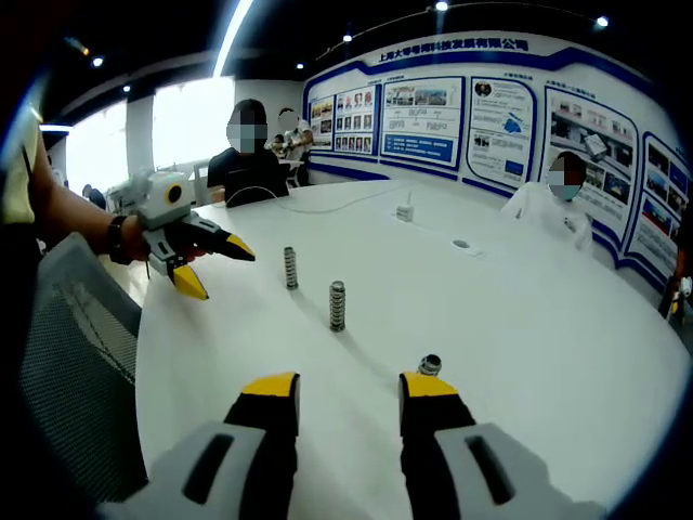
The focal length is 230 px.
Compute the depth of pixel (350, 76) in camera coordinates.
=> 268.1 cm or so.
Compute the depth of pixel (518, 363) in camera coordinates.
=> 19.0 cm or so.
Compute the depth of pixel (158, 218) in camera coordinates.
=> 20.2 cm or so.
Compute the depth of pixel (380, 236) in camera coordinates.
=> 47.1 cm or so.
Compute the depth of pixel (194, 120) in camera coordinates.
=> 290.9 cm or so.
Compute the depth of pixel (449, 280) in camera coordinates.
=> 33.7 cm or so.
